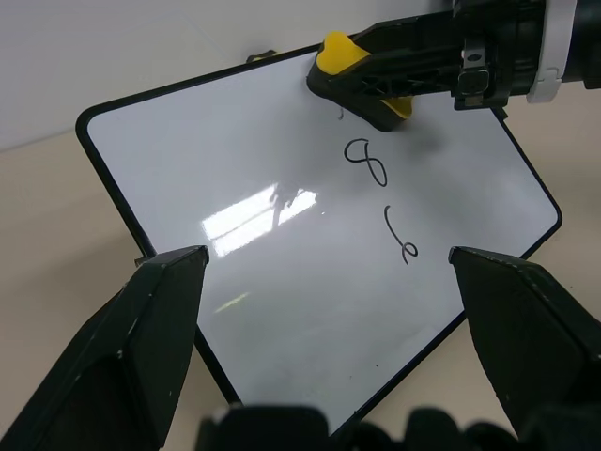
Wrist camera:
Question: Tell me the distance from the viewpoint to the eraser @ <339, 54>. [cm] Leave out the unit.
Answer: 22.3

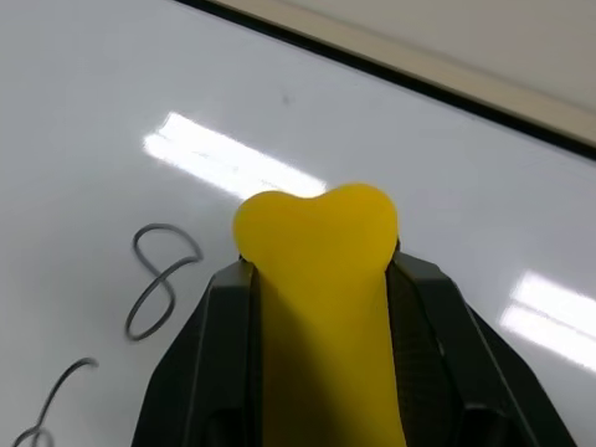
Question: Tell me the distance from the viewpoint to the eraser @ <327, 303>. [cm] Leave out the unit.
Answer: 9.2

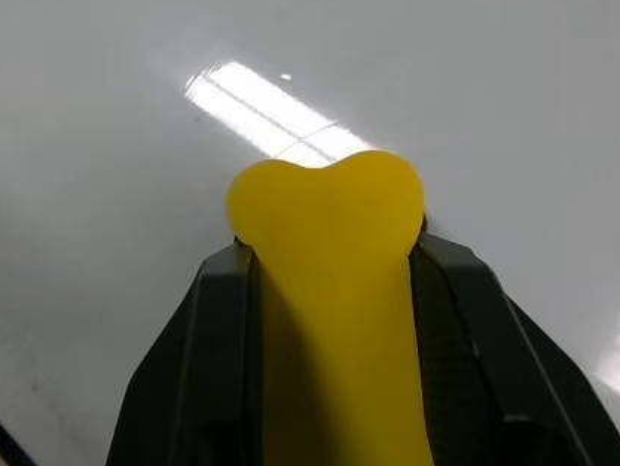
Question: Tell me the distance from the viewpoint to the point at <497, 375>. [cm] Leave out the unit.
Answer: 6.6

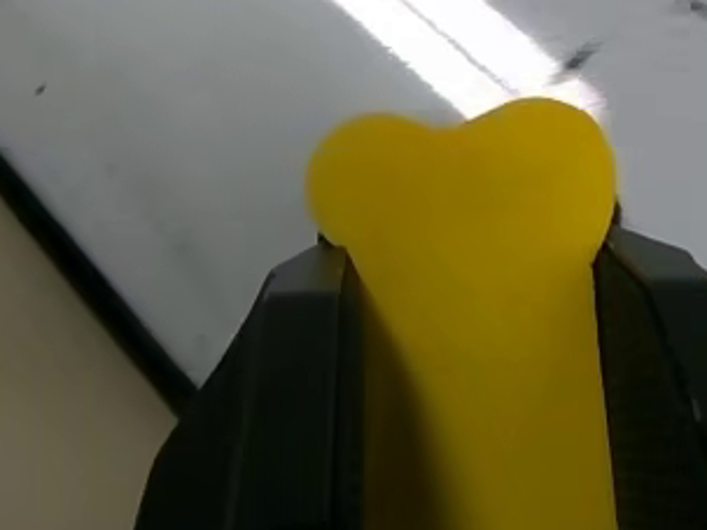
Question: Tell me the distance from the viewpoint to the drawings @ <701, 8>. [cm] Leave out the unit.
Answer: 11.9

